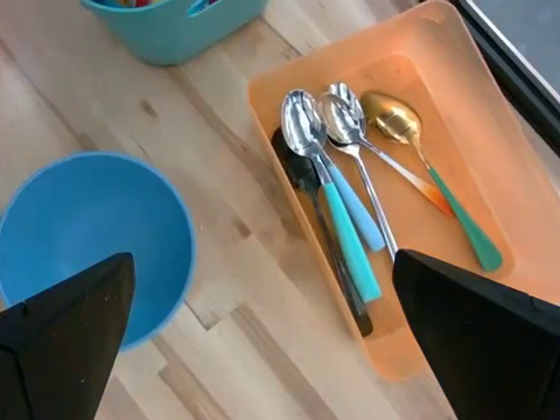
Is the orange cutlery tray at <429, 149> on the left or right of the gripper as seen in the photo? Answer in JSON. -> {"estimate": "right"}
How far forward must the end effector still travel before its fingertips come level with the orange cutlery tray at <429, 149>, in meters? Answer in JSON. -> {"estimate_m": 0.260}
